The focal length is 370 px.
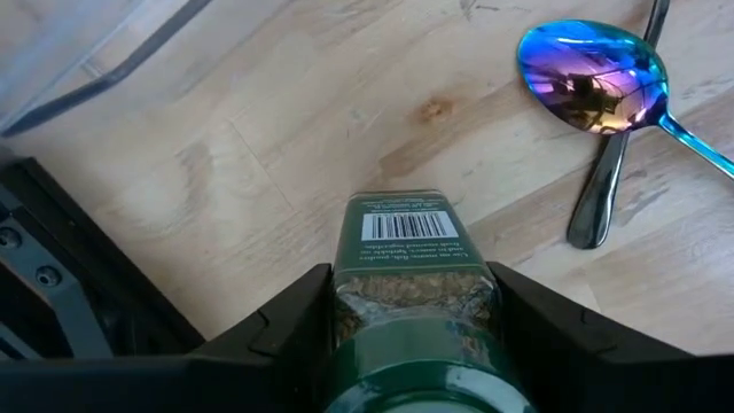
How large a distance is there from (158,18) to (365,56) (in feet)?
0.265

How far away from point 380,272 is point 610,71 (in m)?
0.115

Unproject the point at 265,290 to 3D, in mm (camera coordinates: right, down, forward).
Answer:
(-53, 40, 187)

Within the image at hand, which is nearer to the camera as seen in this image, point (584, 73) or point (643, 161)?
point (584, 73)

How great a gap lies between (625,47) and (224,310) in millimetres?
208

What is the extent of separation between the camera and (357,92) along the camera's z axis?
0.492ft

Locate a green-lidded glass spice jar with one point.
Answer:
[410, 275]

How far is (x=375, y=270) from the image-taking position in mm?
87

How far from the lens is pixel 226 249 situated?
17.9 cm

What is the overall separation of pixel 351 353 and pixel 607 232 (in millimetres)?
151

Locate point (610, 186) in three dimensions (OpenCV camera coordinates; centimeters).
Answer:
(10.3, -1.0, 15.8)

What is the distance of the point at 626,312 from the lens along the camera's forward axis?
0.610ft

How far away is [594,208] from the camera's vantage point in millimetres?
162

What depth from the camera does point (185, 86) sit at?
5.95 inches

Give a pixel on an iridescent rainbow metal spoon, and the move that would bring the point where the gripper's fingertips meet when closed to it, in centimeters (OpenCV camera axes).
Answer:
[591,85], offset (7.1, -6.5, 2.6)

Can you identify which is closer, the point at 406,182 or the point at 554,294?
the point at 554,294

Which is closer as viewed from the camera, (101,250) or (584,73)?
(584,73)

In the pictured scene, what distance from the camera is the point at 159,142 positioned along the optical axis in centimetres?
16.0

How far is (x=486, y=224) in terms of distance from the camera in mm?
170
